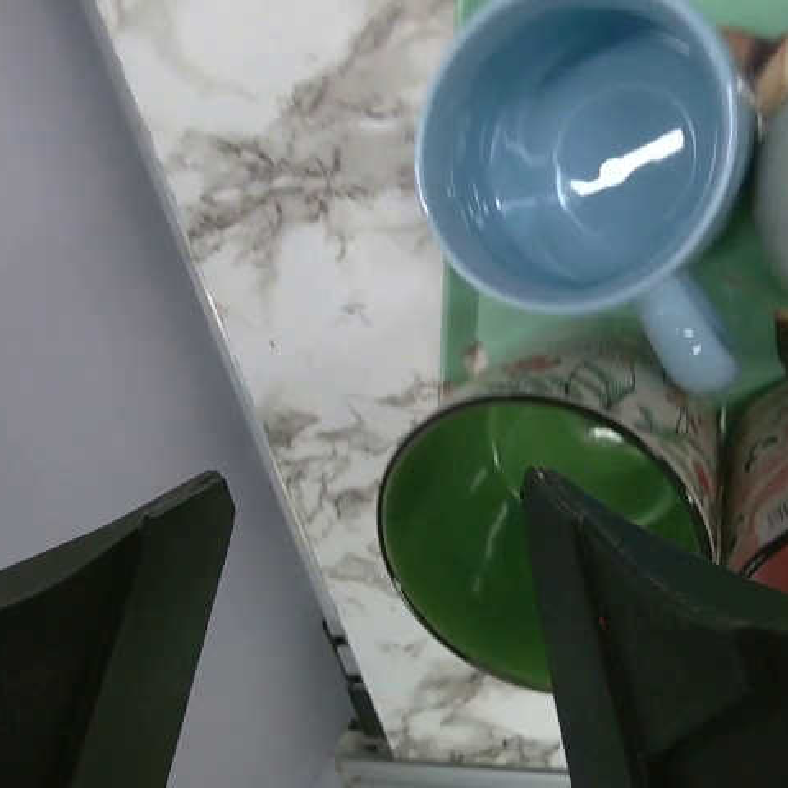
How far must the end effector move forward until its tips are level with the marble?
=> 22.7 cm
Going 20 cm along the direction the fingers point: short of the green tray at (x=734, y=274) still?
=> No
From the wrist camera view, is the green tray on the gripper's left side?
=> No
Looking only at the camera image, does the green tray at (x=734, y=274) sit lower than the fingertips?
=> No
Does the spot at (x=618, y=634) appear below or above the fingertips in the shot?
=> Below
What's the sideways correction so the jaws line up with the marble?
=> 5.3 cm to the left
